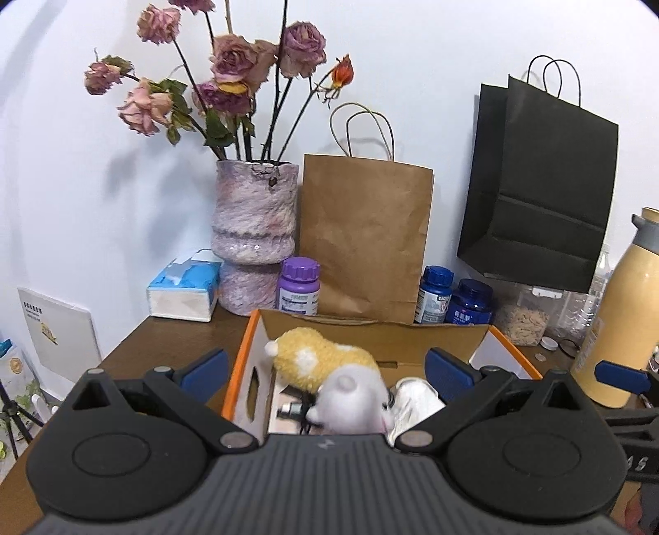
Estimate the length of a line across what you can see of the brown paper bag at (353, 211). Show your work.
Actual size ≈ 20.3 cm
Edges: (301, 206), (427, 220)
Size in pixels = √((427 - 301)² + (220 - 206)²) = 127 px
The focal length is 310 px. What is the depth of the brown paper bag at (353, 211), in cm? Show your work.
Distance from the camera = focal length × actual size / size in pixels = 310 × 20.3 / 127 = 49.6 cm
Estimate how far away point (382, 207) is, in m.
0.45
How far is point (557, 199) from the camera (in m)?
0.39
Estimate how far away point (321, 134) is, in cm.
48.7
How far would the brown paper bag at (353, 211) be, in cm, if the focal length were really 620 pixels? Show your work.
Distance from the camera = focal length × actual size / size in pixels = 620 × 20.3 / 127 = 99.1 cm
